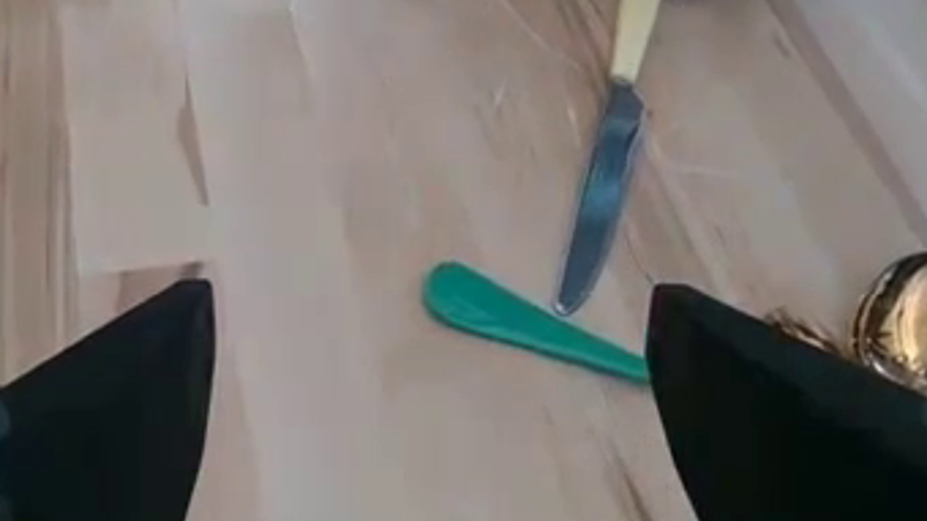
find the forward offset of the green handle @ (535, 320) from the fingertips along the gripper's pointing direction The green handle @ (535, 320): 15.8 centimeters.
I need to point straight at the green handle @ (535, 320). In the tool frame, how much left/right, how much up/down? Move the gripper 4.8 centimeters to the right and 9.3 centimeters down.
